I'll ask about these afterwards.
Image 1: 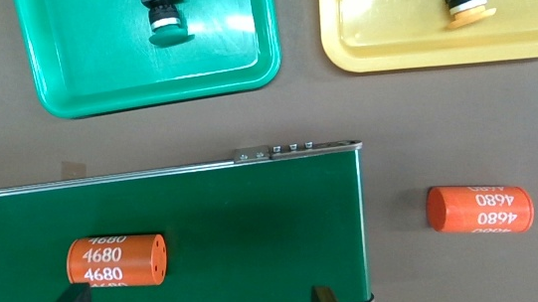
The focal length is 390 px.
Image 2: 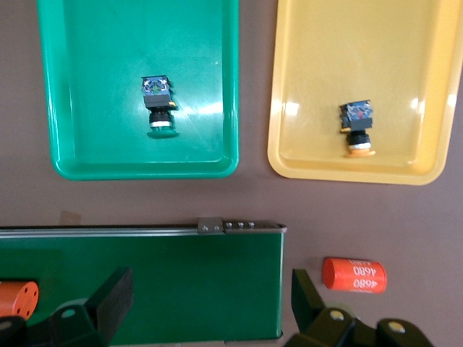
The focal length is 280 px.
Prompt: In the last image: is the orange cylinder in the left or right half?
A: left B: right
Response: B

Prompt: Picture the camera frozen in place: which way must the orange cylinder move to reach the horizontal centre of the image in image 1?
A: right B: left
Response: A

